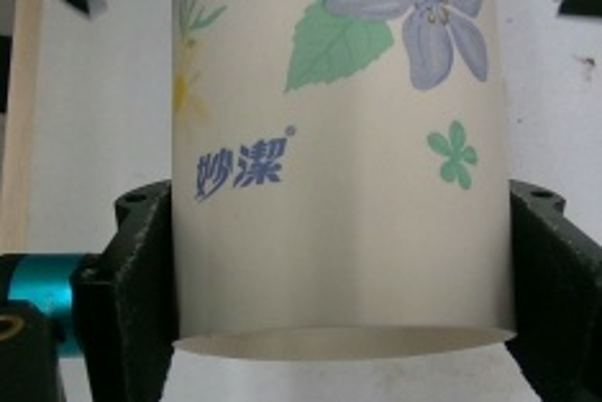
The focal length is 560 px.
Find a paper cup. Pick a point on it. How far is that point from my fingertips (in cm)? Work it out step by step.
Where the fingertips would meet: pixel (333, 282), depth ≈ 11.2 cm
Paper cup: pixel (339, 170), depth ≈ 6.3 cm
Forward = object depth - fingertip depth = 6.3 - 11.2 = -4.9 cm
Right of the fingertips ≈ -0.3 cm
Down from the fingertips ≈ -1.6 cm
Straight-line distance = √(forward² + right² + down²) = √((-4.9)² + (-0.3)² + (-1.6)²) = 5.2 cm
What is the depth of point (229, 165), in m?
0.07
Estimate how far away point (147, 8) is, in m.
0.26
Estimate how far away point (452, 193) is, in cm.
6.6
